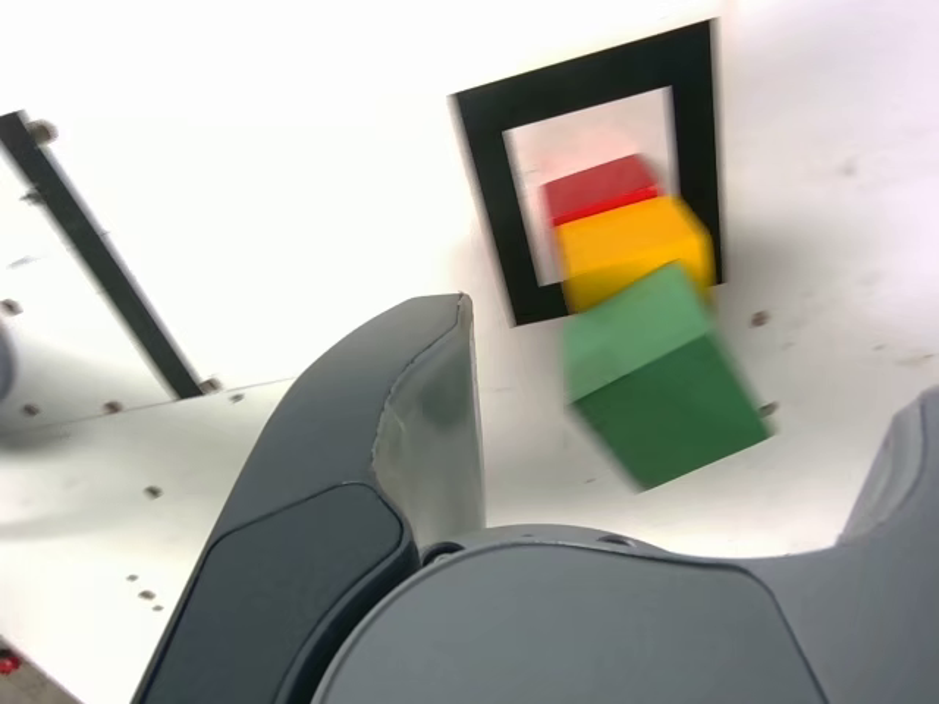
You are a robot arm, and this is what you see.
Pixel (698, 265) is 0.08 meters above the work surface.
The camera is 0.24 meters above the work surface.
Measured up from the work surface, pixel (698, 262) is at 0.08 meters.
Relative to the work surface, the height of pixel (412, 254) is 0.00 meters.
